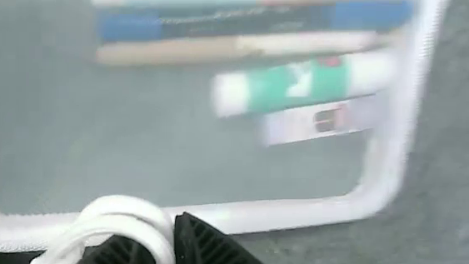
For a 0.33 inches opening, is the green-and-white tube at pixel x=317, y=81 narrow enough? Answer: No.
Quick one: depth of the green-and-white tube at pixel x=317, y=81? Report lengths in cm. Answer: Approximately 18.6 centimeters.
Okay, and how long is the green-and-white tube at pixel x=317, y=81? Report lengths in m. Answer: Approximately 0.092 meters.
